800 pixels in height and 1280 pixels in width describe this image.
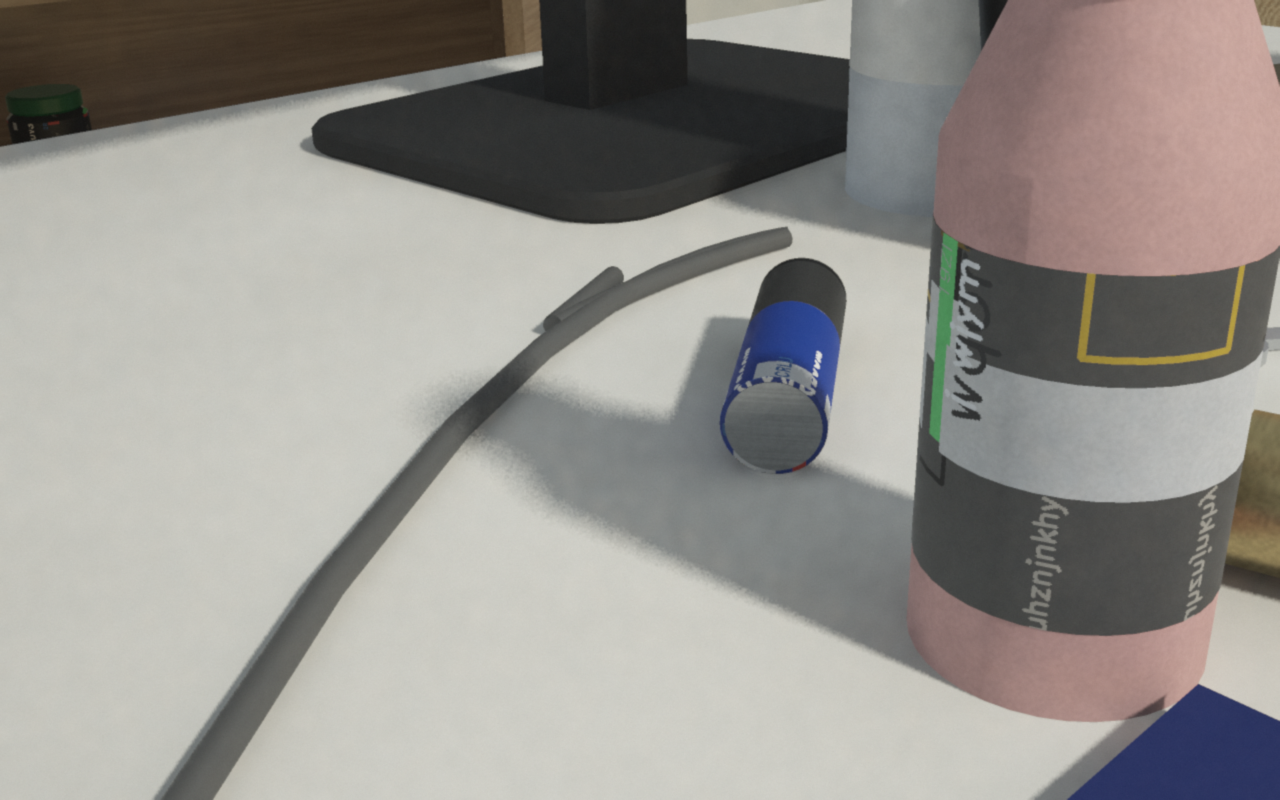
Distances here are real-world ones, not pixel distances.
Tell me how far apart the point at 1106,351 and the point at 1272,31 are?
0.584 meters

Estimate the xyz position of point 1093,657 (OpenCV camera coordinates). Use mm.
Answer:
(64, 36, 192)

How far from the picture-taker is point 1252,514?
21.8 cm

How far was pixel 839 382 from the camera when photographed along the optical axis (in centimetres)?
30.6

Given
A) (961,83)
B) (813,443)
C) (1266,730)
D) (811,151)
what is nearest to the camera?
(1266,730)

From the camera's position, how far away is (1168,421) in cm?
17.6

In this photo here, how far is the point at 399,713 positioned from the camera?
20.3cm

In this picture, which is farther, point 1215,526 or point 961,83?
point 961,83

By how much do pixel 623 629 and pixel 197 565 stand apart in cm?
7.9

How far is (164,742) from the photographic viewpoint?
198mm

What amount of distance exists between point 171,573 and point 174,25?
1145 millimetres

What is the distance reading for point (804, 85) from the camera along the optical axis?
1.774 feet

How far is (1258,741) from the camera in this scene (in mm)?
182

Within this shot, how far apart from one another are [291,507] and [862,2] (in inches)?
9.52

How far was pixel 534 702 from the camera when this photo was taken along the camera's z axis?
0.204 meters

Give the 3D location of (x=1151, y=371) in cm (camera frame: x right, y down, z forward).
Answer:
(6.5, -0.4, 17.3)

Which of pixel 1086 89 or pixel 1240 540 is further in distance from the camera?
pixel 1240 540
